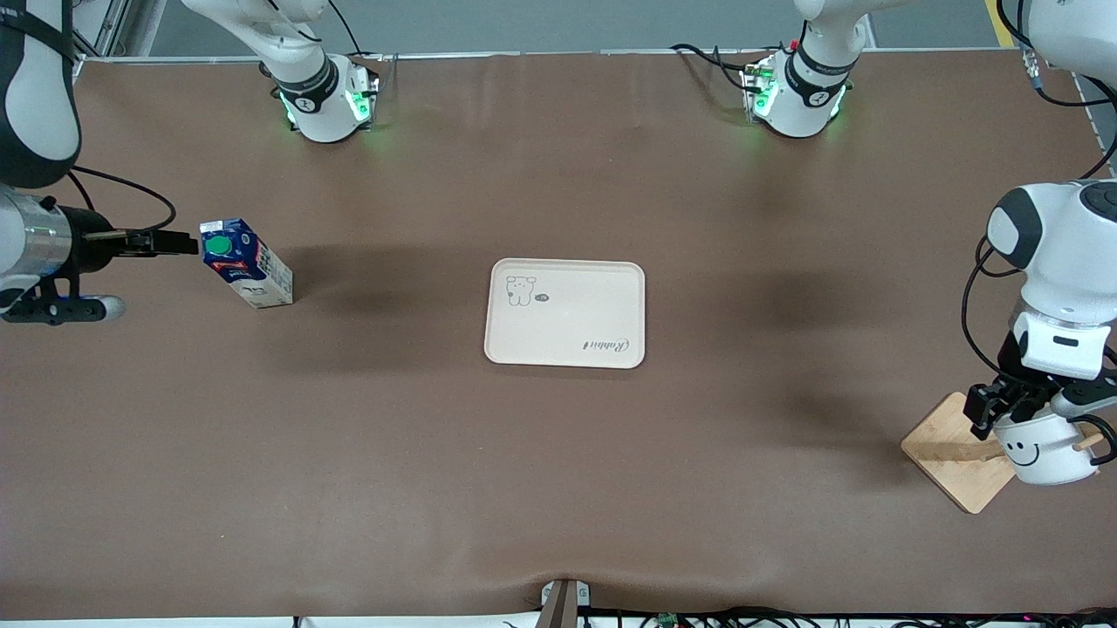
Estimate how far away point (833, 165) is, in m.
1.234
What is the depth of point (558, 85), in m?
1.314
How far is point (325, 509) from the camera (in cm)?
101.1
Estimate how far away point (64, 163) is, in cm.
50.0
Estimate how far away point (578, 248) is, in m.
1.182
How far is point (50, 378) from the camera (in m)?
1.105
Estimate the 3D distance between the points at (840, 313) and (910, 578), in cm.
47.2
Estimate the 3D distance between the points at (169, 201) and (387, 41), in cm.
150.0
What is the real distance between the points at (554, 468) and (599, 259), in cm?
42.1
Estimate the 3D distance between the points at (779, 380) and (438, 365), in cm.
64.4
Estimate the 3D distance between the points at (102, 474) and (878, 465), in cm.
139.0
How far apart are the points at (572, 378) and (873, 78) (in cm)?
98.3
